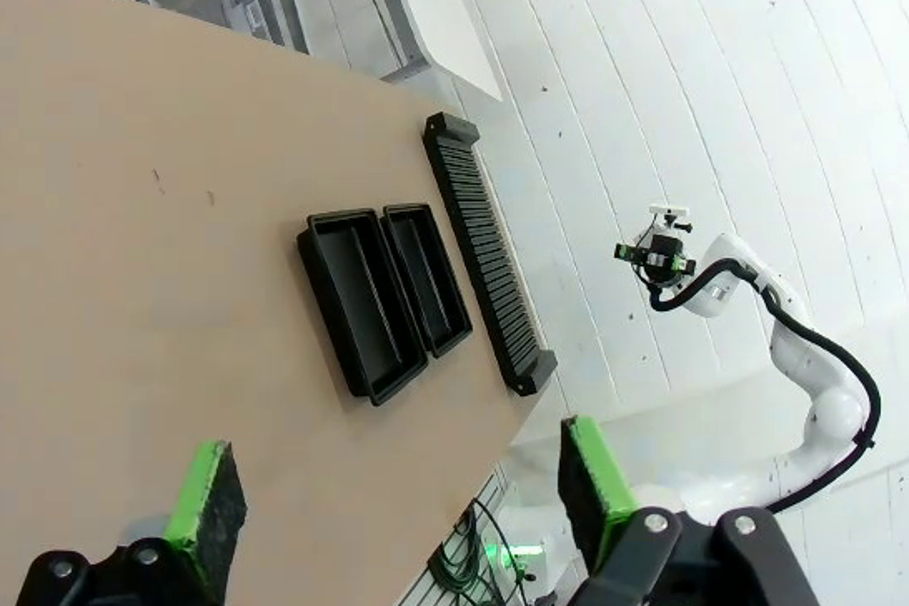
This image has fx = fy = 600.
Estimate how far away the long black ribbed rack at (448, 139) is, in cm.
97.6
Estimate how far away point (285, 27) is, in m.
2.565
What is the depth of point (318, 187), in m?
0.634
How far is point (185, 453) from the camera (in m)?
0.369
